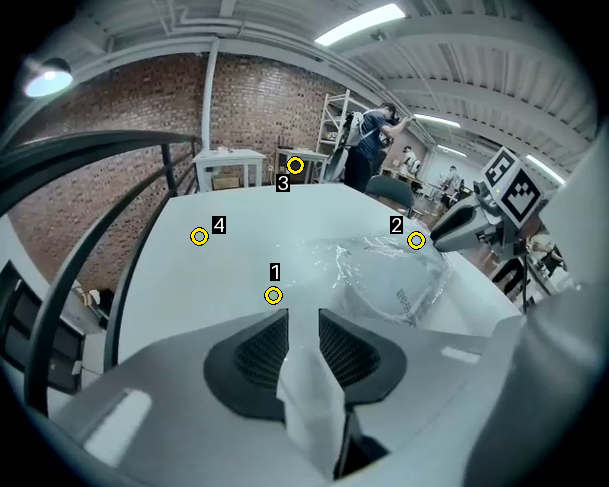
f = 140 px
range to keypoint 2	279 millimetres
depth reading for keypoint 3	2657 millimetres
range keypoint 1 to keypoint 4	151 millimetres
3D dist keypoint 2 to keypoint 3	2839 millimetres
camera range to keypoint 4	189 millimetres
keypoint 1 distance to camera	137 millimetres
